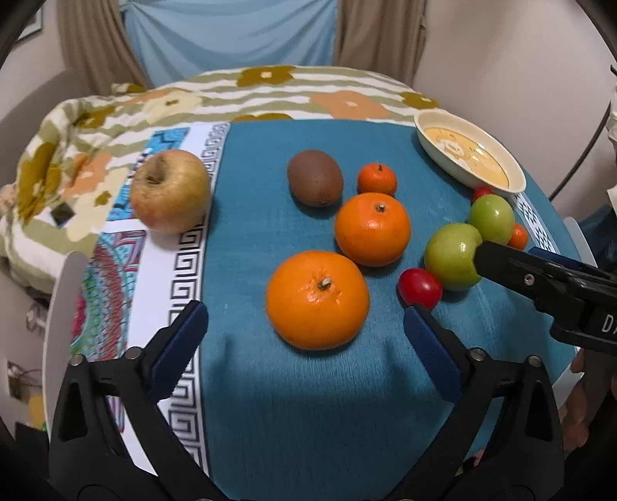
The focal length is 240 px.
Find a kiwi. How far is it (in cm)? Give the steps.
Pixel: (313, 174)
Opposite edges: (288, 178), (343, 178)
Size in the image = 343 − 288 = 55 px
Physical size ≈ 4.7 cm
Depth = focal length × physical size ÷ size in the image = 240 × 4.7 ÷ 55 = 20.5 cm
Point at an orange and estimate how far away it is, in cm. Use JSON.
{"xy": [318, 293], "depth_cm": 11.7}
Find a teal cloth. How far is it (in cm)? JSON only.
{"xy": [299, 425], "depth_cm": 11.1}
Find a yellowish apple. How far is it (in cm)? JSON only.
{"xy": [170, 188], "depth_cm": 14.8}
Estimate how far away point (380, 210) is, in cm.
15.9
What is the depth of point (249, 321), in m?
0.151
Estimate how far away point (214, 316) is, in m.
0.150
